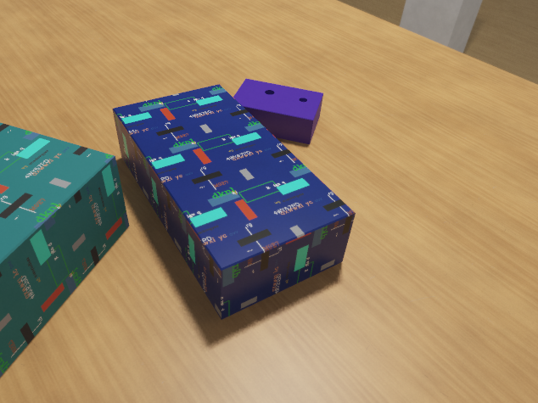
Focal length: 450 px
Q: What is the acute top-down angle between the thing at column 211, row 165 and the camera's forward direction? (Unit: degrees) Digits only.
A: 35
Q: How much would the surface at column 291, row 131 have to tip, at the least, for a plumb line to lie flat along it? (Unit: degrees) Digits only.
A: 0
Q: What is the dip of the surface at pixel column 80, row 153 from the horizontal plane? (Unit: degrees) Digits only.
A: 0
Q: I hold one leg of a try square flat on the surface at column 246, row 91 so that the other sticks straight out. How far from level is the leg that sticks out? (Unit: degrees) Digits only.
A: 90
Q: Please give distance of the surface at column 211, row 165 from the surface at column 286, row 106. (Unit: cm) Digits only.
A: 13.1
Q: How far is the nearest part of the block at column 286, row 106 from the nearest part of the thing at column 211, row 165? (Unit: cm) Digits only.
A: 0.9
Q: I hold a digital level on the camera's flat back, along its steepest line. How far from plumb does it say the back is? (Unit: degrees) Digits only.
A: 42
